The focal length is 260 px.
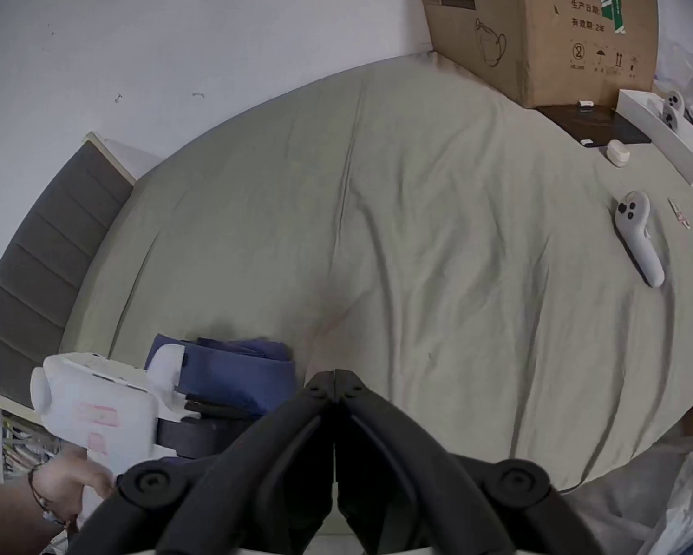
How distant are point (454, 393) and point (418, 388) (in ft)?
0.112

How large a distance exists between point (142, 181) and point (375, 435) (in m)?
1.355

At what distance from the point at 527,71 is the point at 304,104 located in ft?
1.996

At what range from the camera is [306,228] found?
1.249ft

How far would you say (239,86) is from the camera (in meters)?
0.781

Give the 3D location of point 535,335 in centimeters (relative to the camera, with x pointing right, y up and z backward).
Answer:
(18.8, -5.9, -21.6)

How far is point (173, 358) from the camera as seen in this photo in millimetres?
195

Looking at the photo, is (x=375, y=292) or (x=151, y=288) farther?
(x=151, y=288)

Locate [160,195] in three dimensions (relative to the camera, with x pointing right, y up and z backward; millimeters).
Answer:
(-613, 265, -698)

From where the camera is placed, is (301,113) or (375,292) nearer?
(375,292)

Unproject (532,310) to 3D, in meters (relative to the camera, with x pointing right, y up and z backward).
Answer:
(0.192, -0.035, -0.229)

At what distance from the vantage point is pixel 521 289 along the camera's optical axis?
24.3cm

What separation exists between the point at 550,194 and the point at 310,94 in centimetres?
75.4

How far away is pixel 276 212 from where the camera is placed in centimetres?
42.4

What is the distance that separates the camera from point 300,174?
1.518ft

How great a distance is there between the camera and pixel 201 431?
6.33 inches

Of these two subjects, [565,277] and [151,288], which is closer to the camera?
[565,277]

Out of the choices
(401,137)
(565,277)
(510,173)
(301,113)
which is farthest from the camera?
(301,113)

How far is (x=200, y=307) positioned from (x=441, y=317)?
340 millimetres

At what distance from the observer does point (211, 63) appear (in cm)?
67.5

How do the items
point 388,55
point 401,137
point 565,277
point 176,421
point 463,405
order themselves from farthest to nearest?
point 388,55 > point 401,137 > point 565,277 > point 463,405 > point 176,421

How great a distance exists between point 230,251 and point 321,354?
0.822ft

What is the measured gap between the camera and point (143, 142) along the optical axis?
0.868 metres
